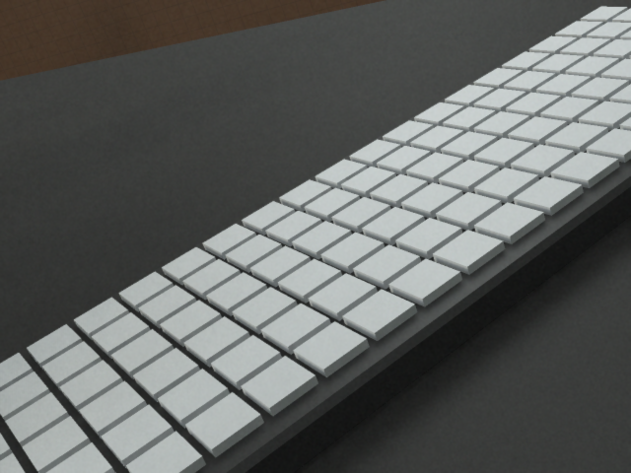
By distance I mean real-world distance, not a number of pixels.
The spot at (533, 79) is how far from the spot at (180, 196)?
7 in.
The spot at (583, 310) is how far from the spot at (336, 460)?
3 in.
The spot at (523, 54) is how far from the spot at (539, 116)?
3 in.
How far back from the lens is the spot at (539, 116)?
14 in.
